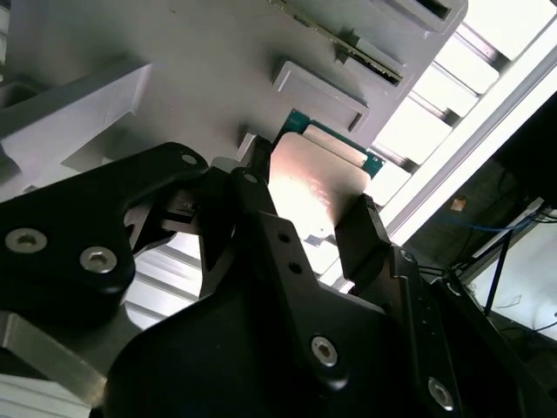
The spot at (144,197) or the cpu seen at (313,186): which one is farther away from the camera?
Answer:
the cpu seen at (313,186)
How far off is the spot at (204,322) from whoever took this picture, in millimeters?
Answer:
~66 millimeters
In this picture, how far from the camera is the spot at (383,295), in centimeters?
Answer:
~10.5 centimeters
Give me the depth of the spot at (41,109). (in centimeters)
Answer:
~11.9 centimeters
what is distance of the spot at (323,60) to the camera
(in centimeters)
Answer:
~19.8 centimeters
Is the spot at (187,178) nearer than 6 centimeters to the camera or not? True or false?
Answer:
false
